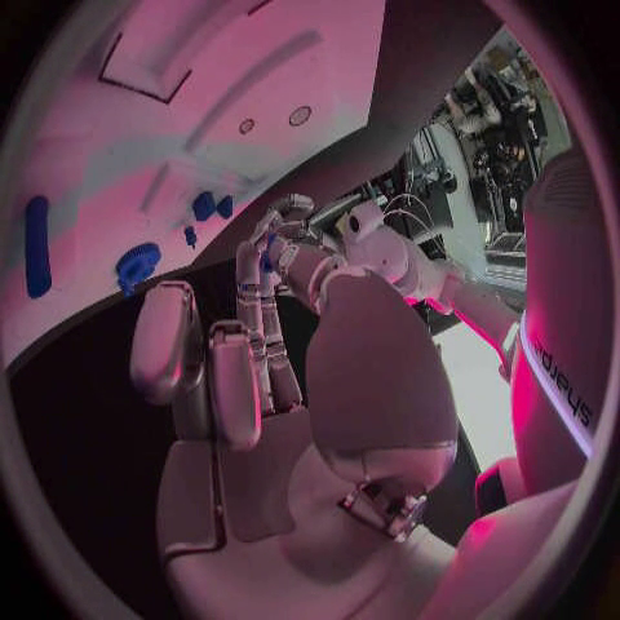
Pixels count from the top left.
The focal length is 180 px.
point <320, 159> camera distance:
23.2 centimetres.
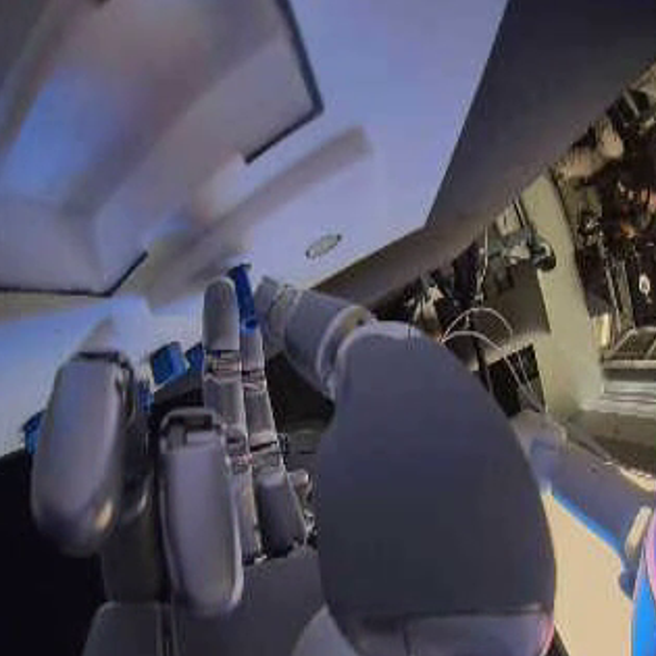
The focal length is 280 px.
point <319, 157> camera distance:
9.3 centimetres.
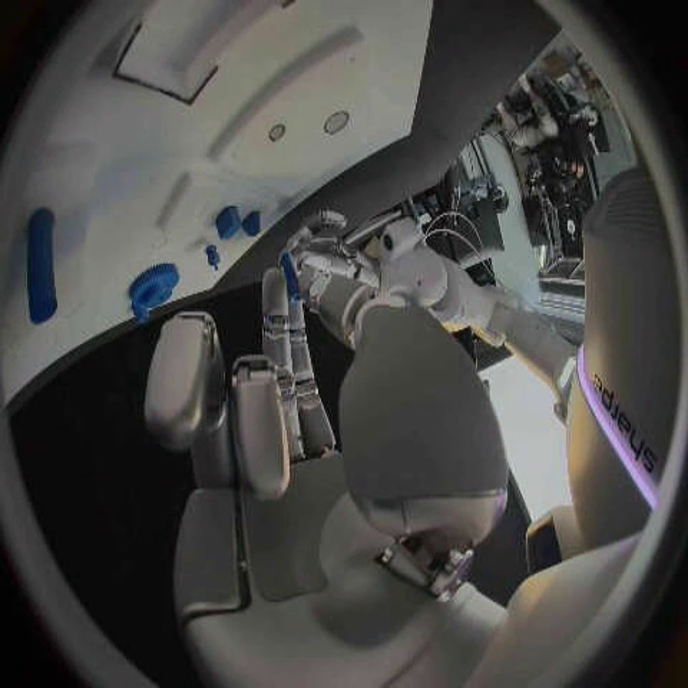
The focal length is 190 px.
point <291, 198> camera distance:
20.7 centimetres.
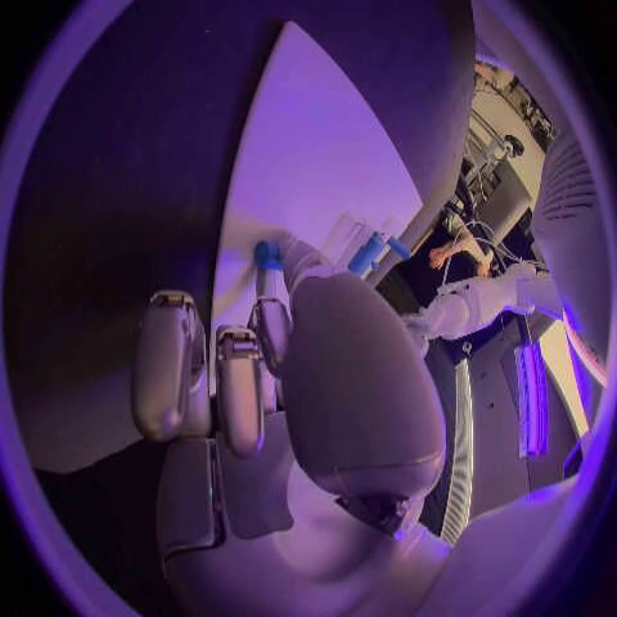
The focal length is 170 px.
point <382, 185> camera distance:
14.2 centimetres.
